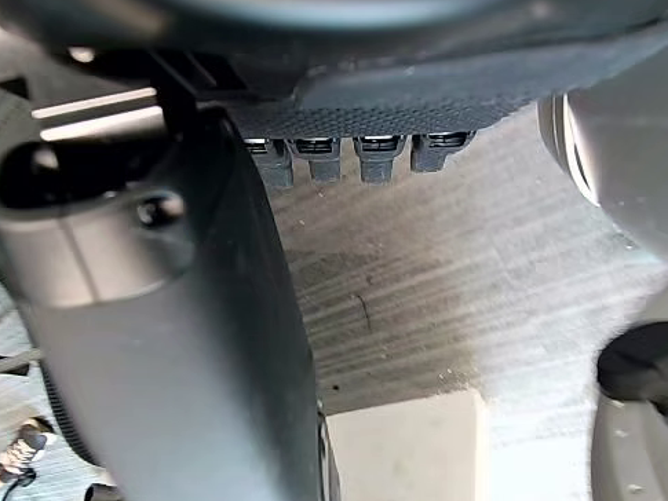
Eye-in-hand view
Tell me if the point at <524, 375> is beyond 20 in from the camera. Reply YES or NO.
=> YES
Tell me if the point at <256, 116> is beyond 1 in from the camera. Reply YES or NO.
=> YES
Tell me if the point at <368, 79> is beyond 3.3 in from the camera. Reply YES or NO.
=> NO
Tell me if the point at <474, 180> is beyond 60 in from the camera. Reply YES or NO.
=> NO
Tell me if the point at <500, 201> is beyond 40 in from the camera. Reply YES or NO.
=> NO
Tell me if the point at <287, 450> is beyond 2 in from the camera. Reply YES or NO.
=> YES
